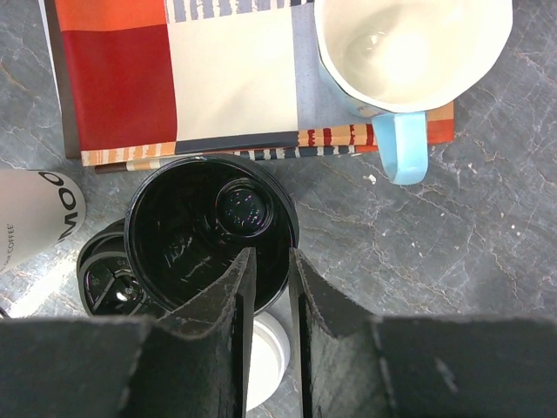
Which way should the end effector shift to line up with the glossy black cup at pixel x=205, y=208, left or right?
left
Which way should the end effector shift to line up with the white paper cup at pixel x=41, y=202, left or right?
left
Which way should the end effector shift to line up with the light-blue mug, left or right?
right
how far till the fingertips are even with the white paper cup at pixel x=41, y=202
A rough figure will do. Spell it out.
nine centimetres
how far is the hand from the white lid at the finger tips
A rough figure will do. Spell it out.
sixteen centimetres
How far should the end effector advance along its axis to be level with the glossy black cup at pixel x=205, y=208? A rough figure will do. Spell it out.
eight centimetres
